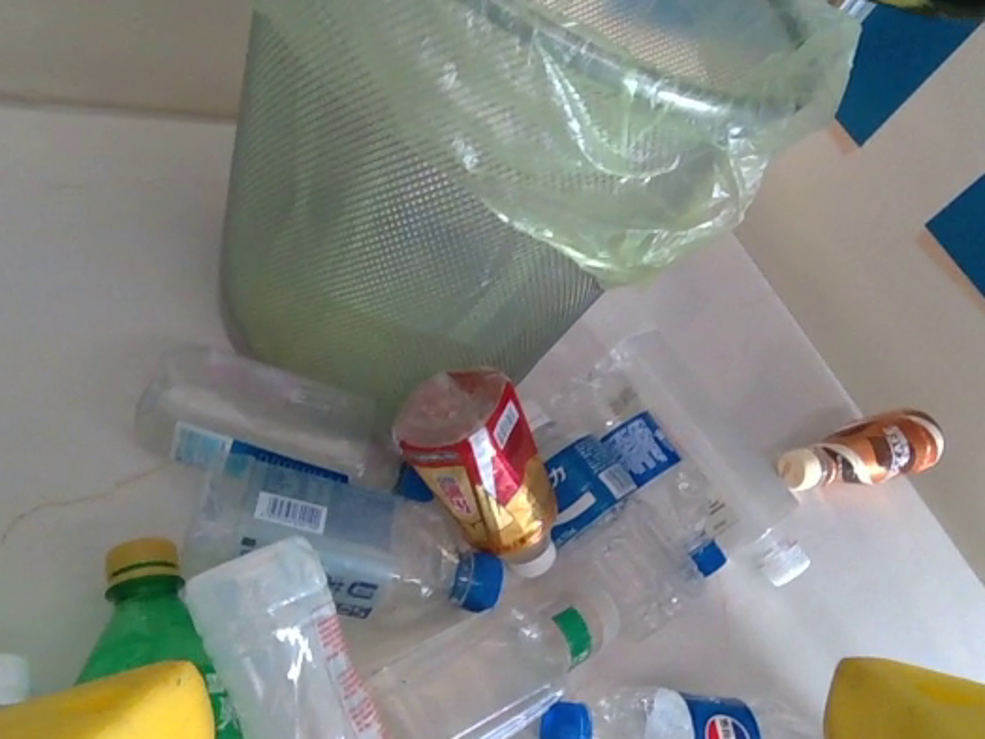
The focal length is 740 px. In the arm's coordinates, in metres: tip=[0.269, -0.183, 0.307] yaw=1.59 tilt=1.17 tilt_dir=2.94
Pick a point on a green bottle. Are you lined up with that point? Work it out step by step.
Green bottle: pixel (151, 630)
Where the gripper would land, going straight down: below the picture
Error right in the picture ≈ -0.050 m
Error up in the picture ≈ 0.089 m
Picture right, in the arm's axes = (cos(yaw), sin(yaw)) = (cos(1.59), sin(1.59)) = (-0.019, 1.000)
Picture up, in the arm's axes = (-sin(yaw), cos(yaw)) = (-1.000, -0.019)
Move = error right × picture right + error up × picture up = -0.050 × (-0.019, 1.000) + 0.089 × (-1.000, -0.019) = (-0.088, -0.052) m
Goal = tip + move = (0.269, -0.183) + (-0.088, -0.052) = (0.181, -0.235) m
Distance to move = √((-0.088)² + (-0.052)²) = 0.102 m
Lined up (within 0.02 m)? 0.102 ≥ 0.02, so no
